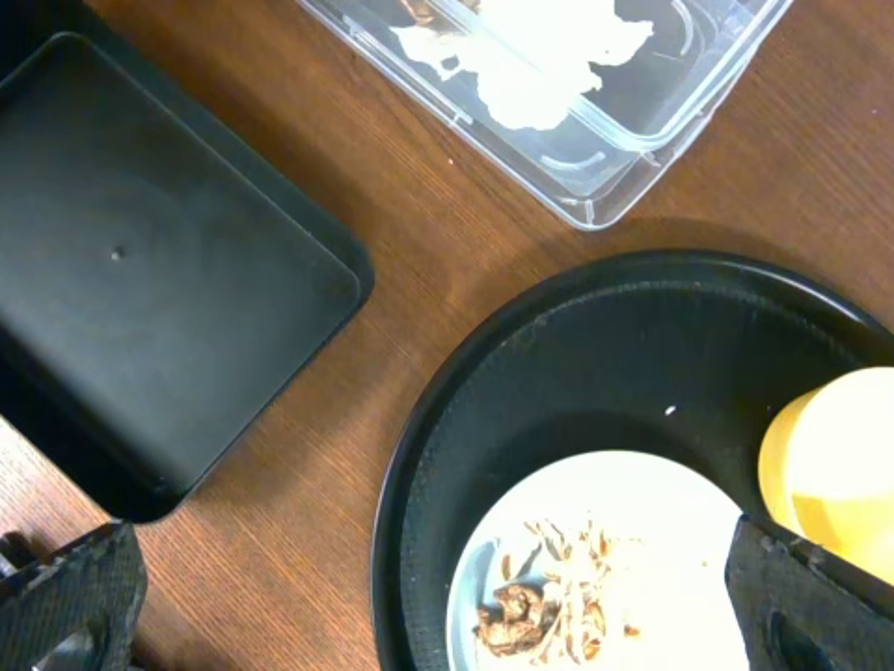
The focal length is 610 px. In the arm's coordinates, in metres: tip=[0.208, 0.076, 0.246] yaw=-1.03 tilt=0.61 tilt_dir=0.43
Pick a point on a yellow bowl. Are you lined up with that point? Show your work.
Yellow bowl: at (880, 466)
Where the gripper would land if lowered straight down: (406, 462)
Error right in the image ≈ 0.277 m
Error up in the image ≈ -0.002 m
Image right, in the arm's axes = (cos(yaw), sin(yaw)) = (cos(-1.03), sin(-1.03)) = (0.515, -0.857)
Image up, in the arm's axes = (-sin(yaw), cos(yaw)) = (0.857, 0.515)
Move = error right × image right + error up × image up = 0.277 × (0.515, -0.857) + (-0.002) × (0.857, 0.515) = (0.141, -0.238) m
New position = tip + move = (0.208, 0.076) + (0.141, -0.238) = (0.349, -0.162) m
Distance to move = √(0.141² + (-0.238)²) = 0.277 m
Lined up (within 0.02 m)? 0.277 ≥ 0.02, so no
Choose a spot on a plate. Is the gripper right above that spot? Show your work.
Plate: at (611, 487)
Where the gripper would land if lowered straight down: (406, 462)
Error right in the image ≈ 0.116 m
Error up in the image ≈ -0.014 m
Image right, in the arm's axes = (cos(yaw), sin(yaw)) = (cos(-1.03), sin(-1.03)) = (0.515, -0.857)
Image up, in the arm's axes = (-sin(yaw), cos(yaw)) = (0.857, 0.515)
Move = error right × image right + error up × image up = 0.116 × (0.515, -0.857) + (-0.014) × (0.857, 0.515) = (0.048, -0.107) m
New position = tip + move = (0.208, 0.076) + (0.048, -0.107) = (0.256, -0.031) m
Distance to move = √(0.048² + (-0.107)²) = 0.117 m
Lined up (within 0.02 m)? 0.117 ≥ 0.02, so no
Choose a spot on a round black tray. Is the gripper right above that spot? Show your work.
Round black tray: at (652, 353)
Where the gripper would land if lowered straight down: (406, 462)
Error right in the image ≈ 0.147 m
Error up in the image ≈ 0.064 m
Image right, in the arm's axes = (cos(yaw), sin(yaw)) = (cos(-1.03), sin(-1.03)) = (0.515, -0.857)
Image up, in the arm's axes = (-sin(yaw), cos(yaw)) = (0.857, 0.515)
Move = error right × image right + error up × image up = 0.147 × (0.515, -0.857) + 0.064 × (0.857, 0.515) = (0.131, -0.093) m
New position = tip + move = (0.208, 0.076) + (0.131, -0.093) = (0.339, -0.017) m
Distance to move = √(0.131² + (-0.093)²) = 0.161 m
Lined up (within 0.02 m)? 0.161 ≥ 0.02, so no
